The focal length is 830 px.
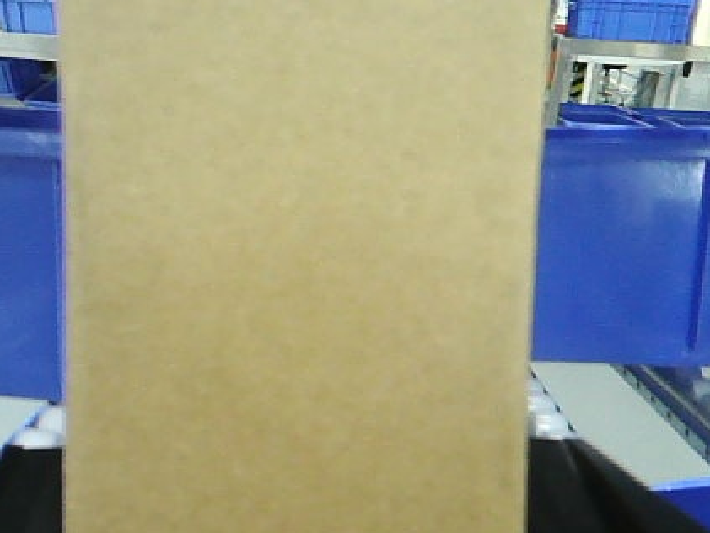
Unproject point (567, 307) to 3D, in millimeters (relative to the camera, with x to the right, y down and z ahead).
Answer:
(159, 31, 647)

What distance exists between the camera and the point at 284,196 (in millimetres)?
86

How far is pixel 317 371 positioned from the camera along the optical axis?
8.6 centimetres

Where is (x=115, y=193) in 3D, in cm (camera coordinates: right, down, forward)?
(-2.4, -0.7, 8.2)

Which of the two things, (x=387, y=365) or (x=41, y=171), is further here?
(x=41, y=171)

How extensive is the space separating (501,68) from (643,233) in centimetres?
59.2

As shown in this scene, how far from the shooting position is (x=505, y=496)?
0.086m

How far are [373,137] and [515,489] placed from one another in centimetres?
3.9

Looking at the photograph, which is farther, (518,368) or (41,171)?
(41,171)

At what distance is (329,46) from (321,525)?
0.049 metres

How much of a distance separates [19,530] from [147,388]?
0.073ft

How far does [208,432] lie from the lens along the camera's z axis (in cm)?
8.5

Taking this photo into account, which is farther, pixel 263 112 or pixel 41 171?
pixel 41 171

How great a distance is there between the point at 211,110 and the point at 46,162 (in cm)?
42.9

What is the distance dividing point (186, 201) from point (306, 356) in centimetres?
2.0

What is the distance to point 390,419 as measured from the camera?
0.282 ft

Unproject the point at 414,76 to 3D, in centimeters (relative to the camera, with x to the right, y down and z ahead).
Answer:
(0.6, -1.9, 8.4)

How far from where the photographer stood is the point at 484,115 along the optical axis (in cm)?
8.3

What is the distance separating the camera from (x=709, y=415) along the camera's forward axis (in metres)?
0.723

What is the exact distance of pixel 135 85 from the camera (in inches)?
3.24

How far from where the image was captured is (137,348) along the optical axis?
83mm
